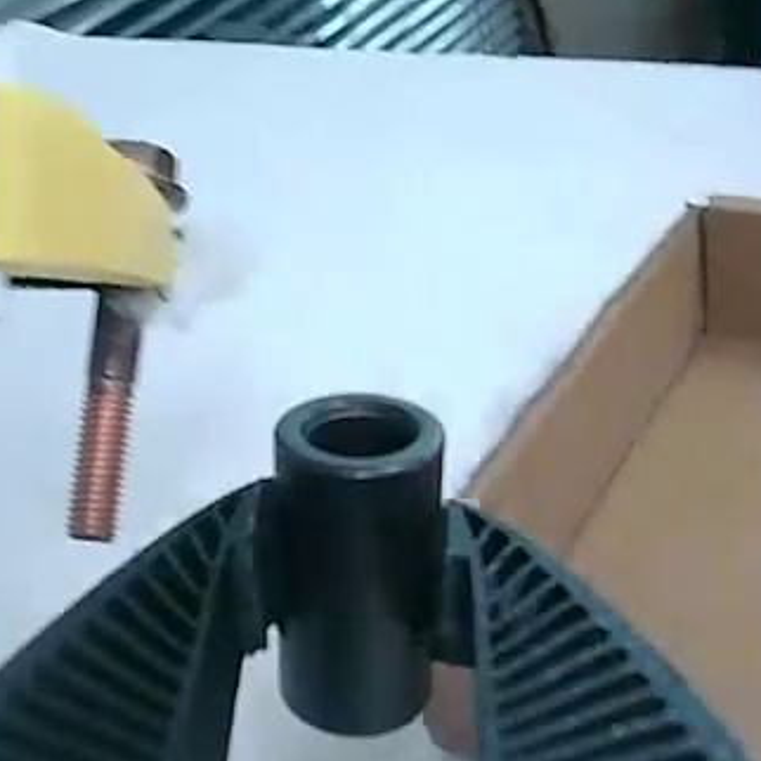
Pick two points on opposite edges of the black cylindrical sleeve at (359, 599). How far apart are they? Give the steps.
Actual span: about 4.0 cm
Edges: (359, 395), (359, 733)
Span in the image = 733 - 395 = 338 px
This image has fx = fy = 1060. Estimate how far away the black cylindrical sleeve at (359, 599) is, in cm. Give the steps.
Depth = focal length * actual span / span in the image = 1060 * 4.0 / 338 = 12.5 cm
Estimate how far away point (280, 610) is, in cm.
12.7
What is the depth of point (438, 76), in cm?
46.8
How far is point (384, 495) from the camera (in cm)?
11.6
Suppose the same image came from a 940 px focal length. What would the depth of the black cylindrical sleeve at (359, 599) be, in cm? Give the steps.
Depth = focal length * actual span / span in the image = 940 * 4.0 / 338 = 11.1 cm
